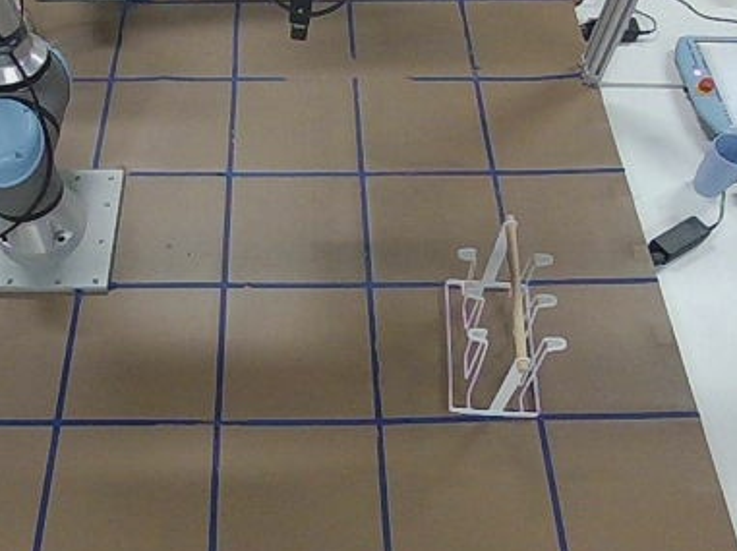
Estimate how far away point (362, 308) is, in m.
1.155
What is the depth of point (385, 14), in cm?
150.9
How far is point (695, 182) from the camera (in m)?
1.357
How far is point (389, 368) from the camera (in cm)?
110.1
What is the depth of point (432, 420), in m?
1.060
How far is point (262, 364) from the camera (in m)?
1.109
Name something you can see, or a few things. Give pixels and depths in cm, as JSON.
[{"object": "blue cup on desk", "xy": [732, 153], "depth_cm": 131.2}, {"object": "white cup rack", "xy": [496, 354], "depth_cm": 110.8}]
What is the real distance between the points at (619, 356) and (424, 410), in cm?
32.4
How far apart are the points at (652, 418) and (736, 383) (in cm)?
22.5
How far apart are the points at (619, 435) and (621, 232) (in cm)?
37.5
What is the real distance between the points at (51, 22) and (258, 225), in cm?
68.5
